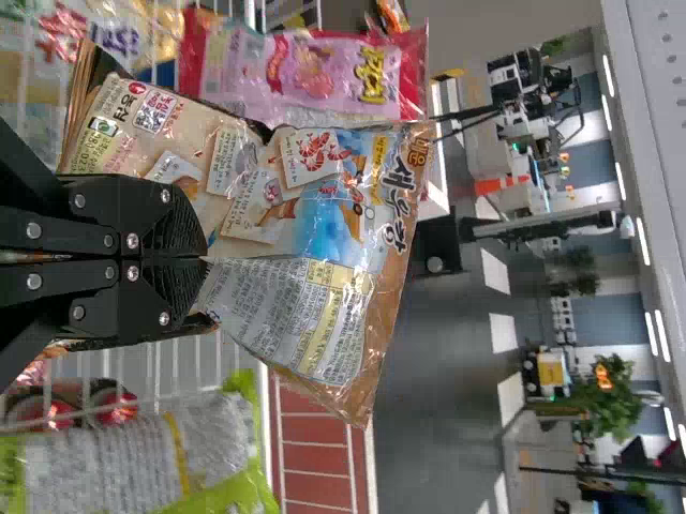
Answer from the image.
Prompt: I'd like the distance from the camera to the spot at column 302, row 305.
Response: Along the camera's viewing axis, the spot at column 302, row 305 is 17.4 centimetres out.

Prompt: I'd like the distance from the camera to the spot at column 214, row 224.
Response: Along the camera's viewing axis, the spot at column 214, row 224 is 19.8 centimetres out.

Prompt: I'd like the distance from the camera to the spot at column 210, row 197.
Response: Along the camera's viewing axis, the spot at column 210, row 197 is 19.9 centimetres out.

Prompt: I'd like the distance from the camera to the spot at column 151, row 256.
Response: Along the camera's viewing axis, the spot at column 151, row 256 is 14.1 centimetres out.

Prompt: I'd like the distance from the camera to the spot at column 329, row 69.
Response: Along the camera's viewing axis, the spot at column 329, row 69 is 37.3 centimetres out.

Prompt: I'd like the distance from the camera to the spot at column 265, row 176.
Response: Along the camera's viewing axis, the spot at column 265, row 176 is 20.6 centimetres out.

